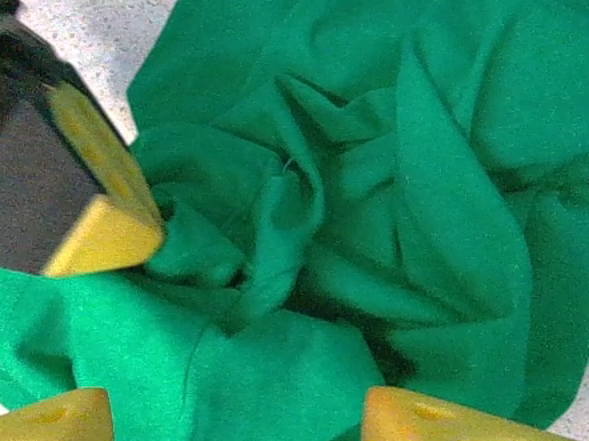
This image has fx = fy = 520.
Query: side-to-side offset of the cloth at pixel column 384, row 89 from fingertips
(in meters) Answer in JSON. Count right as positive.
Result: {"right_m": 0.071}
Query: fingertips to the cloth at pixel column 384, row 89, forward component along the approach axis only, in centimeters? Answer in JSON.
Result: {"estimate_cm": 17.8}
